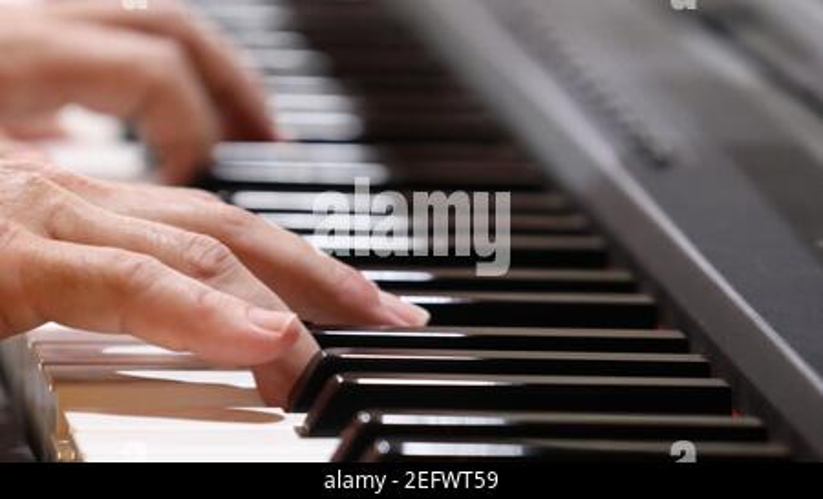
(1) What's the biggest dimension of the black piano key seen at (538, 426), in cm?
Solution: 8.6 cm.
